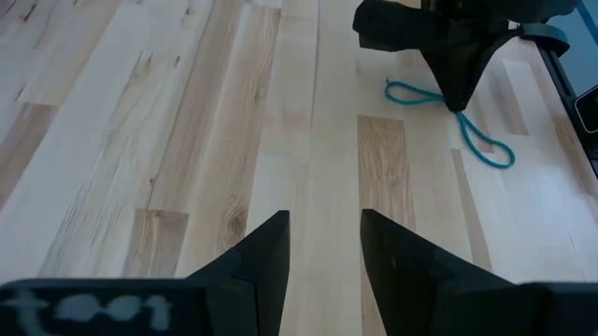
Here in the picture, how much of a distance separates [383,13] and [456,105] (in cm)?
11.9

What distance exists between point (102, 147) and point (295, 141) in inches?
6.32

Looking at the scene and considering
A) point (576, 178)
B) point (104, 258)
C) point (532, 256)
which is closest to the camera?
point (104, 258)

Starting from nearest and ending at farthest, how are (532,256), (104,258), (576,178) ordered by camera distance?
(104,258)
(532,256)
(576,178)

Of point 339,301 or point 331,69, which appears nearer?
point 339,301

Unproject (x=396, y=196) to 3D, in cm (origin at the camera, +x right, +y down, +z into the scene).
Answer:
(8.0, 2.1, 25.4)

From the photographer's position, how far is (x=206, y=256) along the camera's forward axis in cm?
21.6

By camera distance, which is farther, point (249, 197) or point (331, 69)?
point (331, 69)

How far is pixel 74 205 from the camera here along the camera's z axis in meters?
0.22

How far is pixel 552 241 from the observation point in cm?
24.8

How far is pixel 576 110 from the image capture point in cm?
31.3

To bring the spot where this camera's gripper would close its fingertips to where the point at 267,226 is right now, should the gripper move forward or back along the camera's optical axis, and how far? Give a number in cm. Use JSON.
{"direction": "back", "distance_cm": 1.9}

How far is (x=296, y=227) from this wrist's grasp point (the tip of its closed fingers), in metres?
0.13

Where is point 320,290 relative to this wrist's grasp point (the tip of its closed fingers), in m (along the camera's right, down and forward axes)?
(0.004, 0.065, 0.103)

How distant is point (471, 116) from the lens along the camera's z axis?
0.31 m

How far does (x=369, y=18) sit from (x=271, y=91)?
0.11m

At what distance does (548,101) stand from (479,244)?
20.5 cm

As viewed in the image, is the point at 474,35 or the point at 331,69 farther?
the point at 331,69

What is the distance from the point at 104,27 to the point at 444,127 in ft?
1.19

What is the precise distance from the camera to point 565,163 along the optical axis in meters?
0.29

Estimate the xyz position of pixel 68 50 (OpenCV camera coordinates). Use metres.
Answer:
(-0.227, -0.118, 0.292)

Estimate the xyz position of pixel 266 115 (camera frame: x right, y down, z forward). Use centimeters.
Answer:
(-3.2, -5.2, 28.0)

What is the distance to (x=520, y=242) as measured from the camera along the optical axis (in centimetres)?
24.5

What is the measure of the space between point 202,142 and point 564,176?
13.17 inches

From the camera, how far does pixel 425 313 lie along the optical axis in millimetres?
64

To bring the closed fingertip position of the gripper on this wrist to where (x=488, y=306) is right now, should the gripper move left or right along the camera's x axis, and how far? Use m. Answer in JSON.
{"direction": "right", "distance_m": 0.018}

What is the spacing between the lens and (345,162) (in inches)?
10.41
